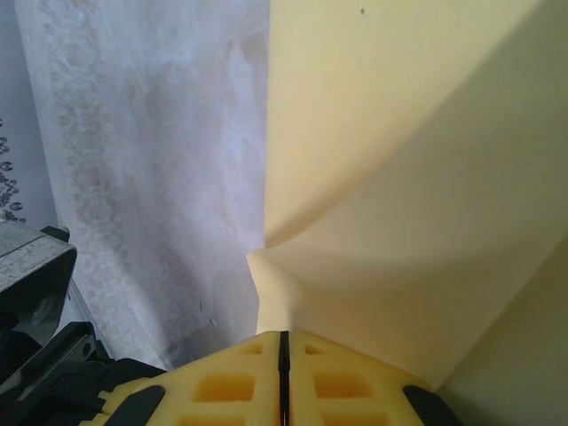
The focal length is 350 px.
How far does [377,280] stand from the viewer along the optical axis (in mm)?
71

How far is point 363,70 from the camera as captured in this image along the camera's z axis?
0.211 feet

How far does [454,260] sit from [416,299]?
0.011 m

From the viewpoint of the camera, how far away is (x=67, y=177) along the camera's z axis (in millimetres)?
342

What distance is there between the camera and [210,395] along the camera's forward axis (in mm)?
68

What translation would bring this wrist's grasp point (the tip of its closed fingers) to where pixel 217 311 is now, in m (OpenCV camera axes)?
(-0.026, 0.001, 0.042)

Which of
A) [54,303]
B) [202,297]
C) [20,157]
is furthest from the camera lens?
[20,157]

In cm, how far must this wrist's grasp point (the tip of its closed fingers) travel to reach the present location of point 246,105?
6.6

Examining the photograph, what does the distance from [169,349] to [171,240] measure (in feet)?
0.247

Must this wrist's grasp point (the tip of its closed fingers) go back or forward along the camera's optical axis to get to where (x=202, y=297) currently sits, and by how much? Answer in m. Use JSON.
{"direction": "forward", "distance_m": 0.051}

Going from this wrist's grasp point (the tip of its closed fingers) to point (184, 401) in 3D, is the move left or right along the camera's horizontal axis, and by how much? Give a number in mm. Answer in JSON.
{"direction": "left", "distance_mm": 18}

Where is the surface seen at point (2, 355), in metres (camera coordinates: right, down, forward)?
(-0.084, 0.041, 0.103)

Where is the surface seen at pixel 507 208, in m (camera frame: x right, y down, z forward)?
(0.033, -0.001, 0.051)

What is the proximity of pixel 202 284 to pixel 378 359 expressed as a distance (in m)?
0.085

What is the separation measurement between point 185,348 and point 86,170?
0.176 m

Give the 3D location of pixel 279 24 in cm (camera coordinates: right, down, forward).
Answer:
(-0.1, -4.3, 7.8)

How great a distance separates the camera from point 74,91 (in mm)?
248

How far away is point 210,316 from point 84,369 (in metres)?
0.054

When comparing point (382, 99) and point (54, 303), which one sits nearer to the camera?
point (382, 99)

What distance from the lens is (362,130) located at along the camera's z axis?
6.7 cm

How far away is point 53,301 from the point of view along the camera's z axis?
0.387ft

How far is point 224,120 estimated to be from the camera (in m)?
0.104

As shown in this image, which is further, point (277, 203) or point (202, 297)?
point (202, 297)

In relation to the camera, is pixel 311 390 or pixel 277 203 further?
pixel 277 203

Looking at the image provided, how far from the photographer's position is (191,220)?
13.7 centimetres

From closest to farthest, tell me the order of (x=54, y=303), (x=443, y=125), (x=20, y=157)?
(x=443, y=125), (x=54, y=303), (x=20, y=157)
